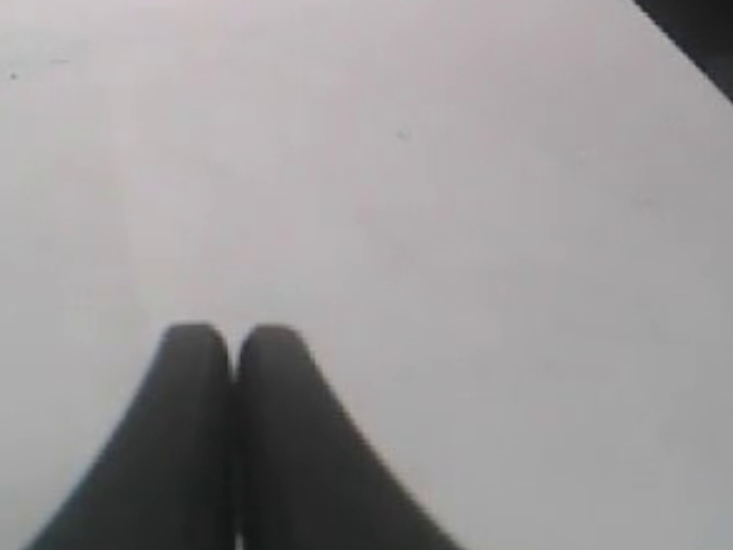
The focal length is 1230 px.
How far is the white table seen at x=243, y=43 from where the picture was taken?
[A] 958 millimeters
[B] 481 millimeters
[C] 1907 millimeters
[B]

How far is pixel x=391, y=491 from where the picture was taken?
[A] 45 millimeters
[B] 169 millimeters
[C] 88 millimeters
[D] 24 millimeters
[C]

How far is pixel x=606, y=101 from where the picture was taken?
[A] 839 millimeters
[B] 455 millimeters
[B]

